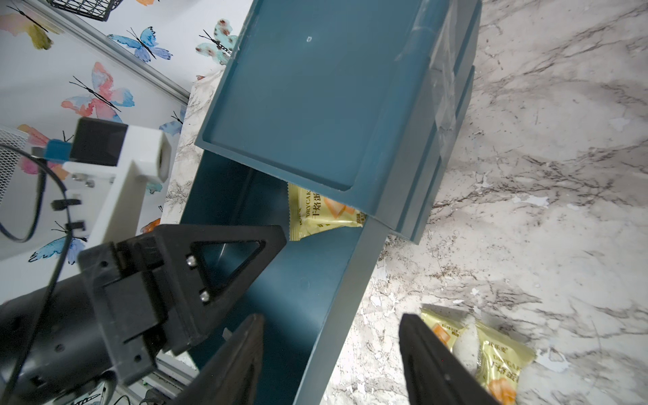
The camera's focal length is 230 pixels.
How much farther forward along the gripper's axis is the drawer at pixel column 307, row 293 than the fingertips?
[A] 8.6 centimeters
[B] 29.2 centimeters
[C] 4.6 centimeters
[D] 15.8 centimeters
A
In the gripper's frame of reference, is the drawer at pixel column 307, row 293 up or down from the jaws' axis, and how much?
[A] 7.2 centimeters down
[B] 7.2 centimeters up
A
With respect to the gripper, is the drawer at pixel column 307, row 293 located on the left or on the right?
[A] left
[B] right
A
